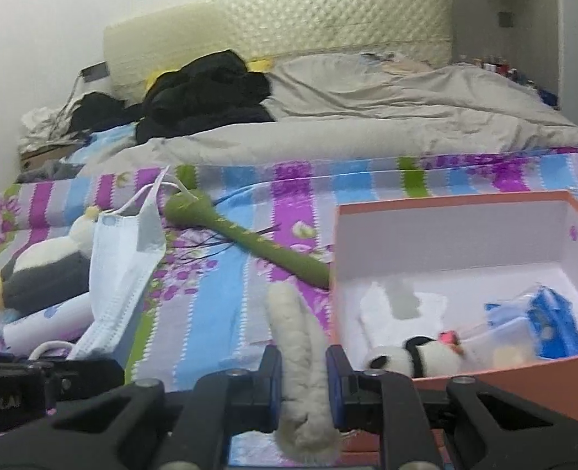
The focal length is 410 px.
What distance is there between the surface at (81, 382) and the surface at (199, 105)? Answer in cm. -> 114.8 cm
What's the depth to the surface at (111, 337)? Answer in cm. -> 18.8 cm
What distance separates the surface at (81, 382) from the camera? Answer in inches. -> 5.8 in
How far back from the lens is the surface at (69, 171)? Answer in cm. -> 113.2 cm
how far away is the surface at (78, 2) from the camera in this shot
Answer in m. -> 1.785 m
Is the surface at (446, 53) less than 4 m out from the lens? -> yep
